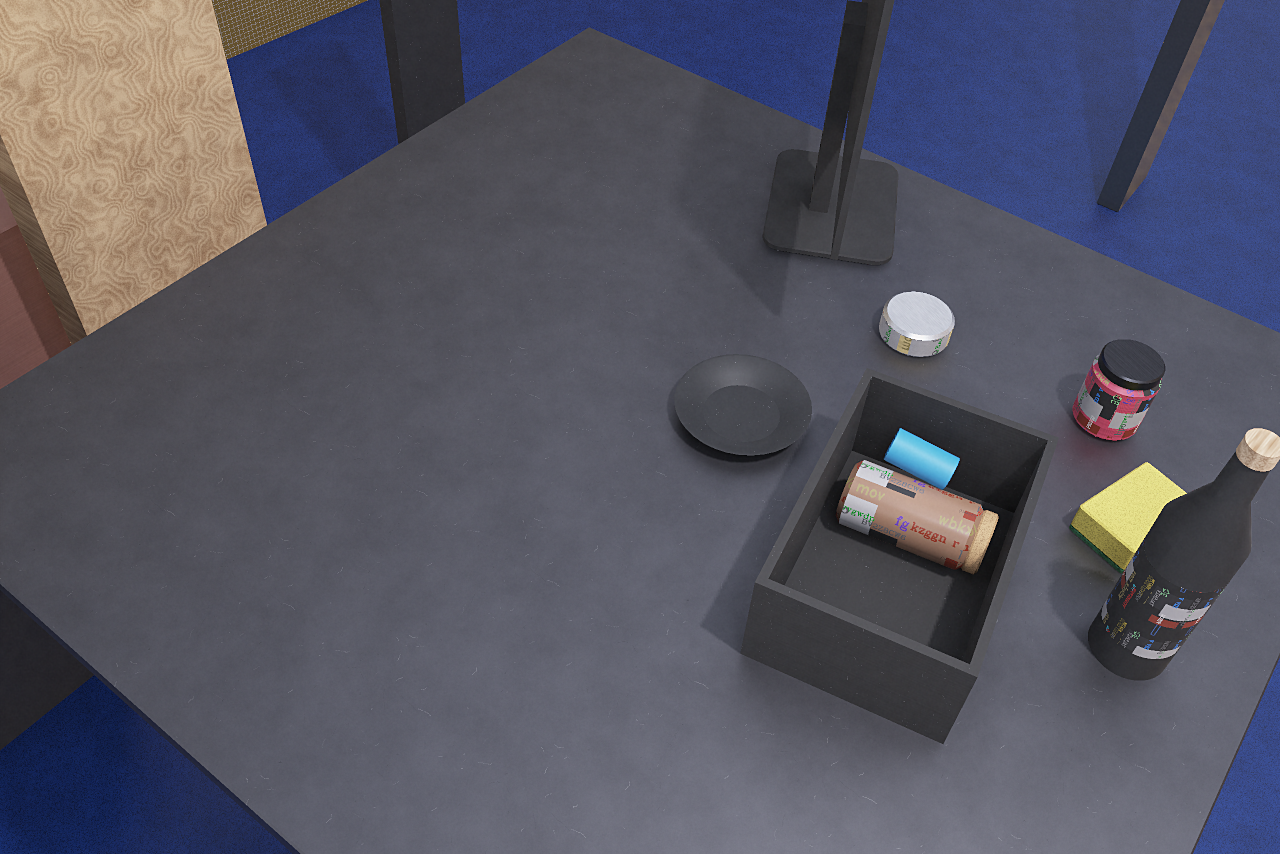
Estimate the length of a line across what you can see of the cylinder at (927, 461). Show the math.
Physical size ≈ 6.6 cm
Edge pixels: (891, 443), (951, 474)
Size in the image = sqrt((951 - 891)^2 + (474 - 443)^2) = 68 px
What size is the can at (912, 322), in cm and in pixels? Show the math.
Physical size ≈ 8.3 cm
Edge pixels: (882, 312), (950, 335)
Size in the image = sqrt((950 - 882)^2 + (335 - 312)^2) = 72 px
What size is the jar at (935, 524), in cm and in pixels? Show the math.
Physical size ≈ 14.7 cm
Edge pixels: (844, 488), (987, 545)
Size in the image = sqrt((987 - 844)^2 + (545 - 488)^2) = 154 px
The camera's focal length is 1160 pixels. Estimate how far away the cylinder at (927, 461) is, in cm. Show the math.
Distance = focal length * physical size / size in the image = 1160 * 6.6 / 68 = 112.6 cm
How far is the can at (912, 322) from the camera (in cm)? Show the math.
Distance = focal length * physical size / size in the image = 1160 * 8.3 / 72 = 133.7 cm
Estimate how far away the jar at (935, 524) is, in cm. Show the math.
Distance = focal length * physical size / size in the image = 1160 * 14.7 / 154 = 110.7 cm
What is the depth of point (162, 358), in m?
1.329
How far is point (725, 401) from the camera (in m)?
1.316
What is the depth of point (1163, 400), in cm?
135.2
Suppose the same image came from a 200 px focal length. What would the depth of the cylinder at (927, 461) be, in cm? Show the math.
Distance = focal length * physical size / size in the image = 200 * 6.6 / 68 = 19.4 cm
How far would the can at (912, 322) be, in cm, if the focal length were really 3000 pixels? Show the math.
Distance = focal length * physical size / size in the image = 3000 * 8.3 / 72 = 345.8 cm
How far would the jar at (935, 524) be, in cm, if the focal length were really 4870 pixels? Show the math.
Distance = focal length * physical size / size in the image = 4870 * 14.7 / 154 = 464.9 cm
